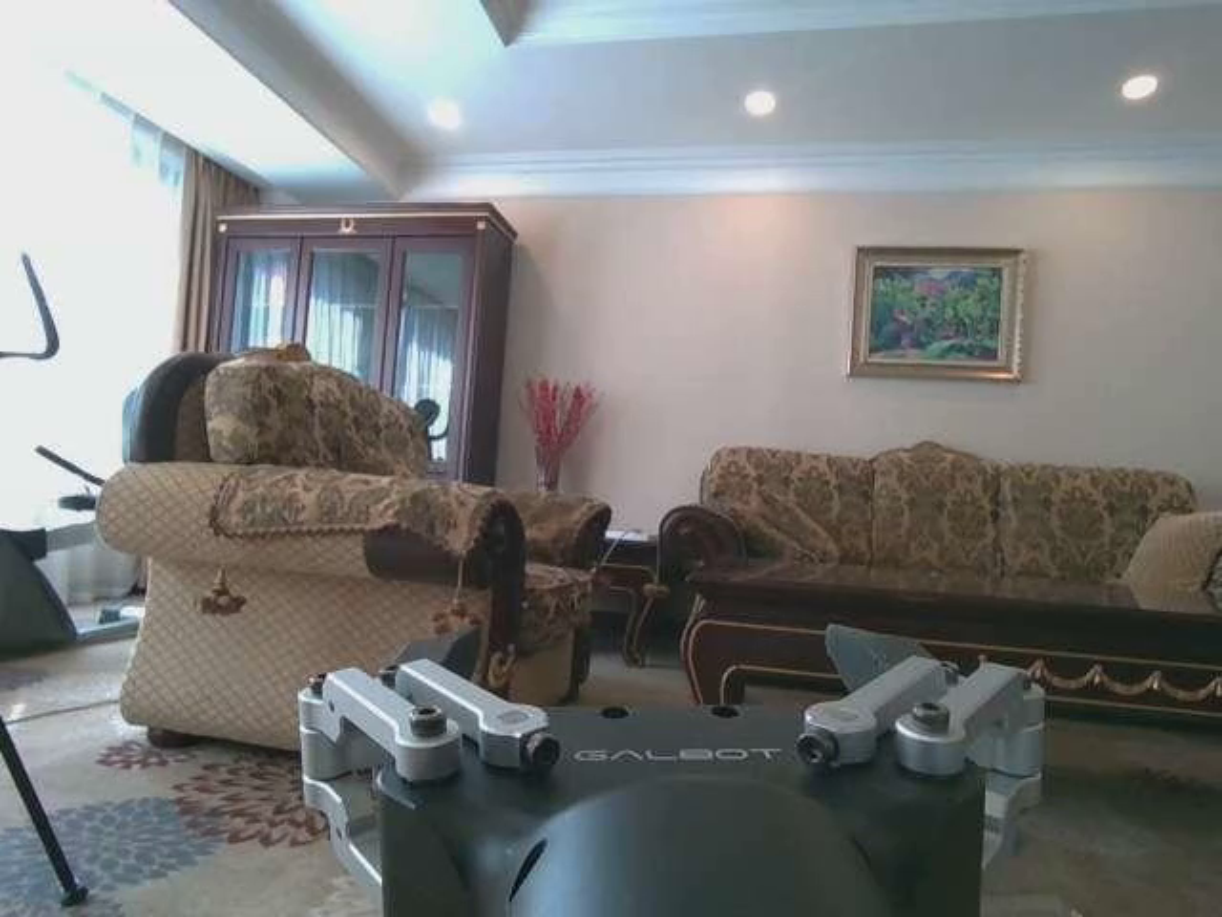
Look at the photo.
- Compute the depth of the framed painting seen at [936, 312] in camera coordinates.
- Maybe 3.578 metres.
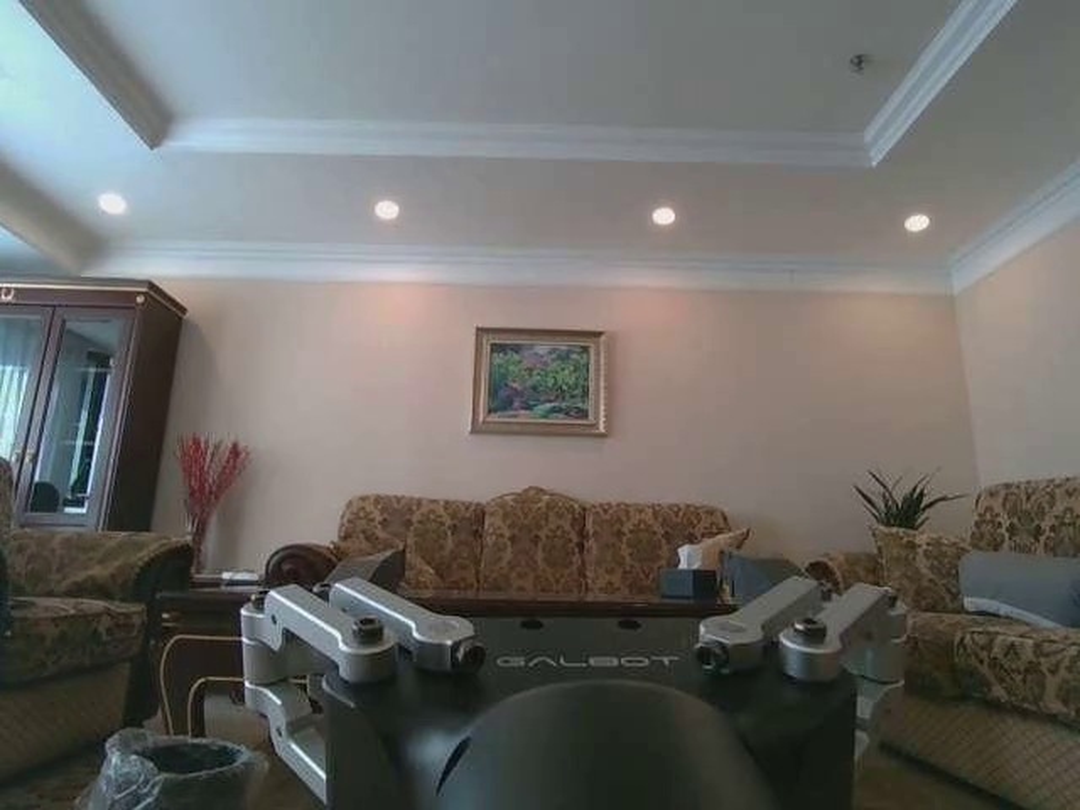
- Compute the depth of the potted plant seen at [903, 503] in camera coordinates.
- Maybe 3.405 metres.
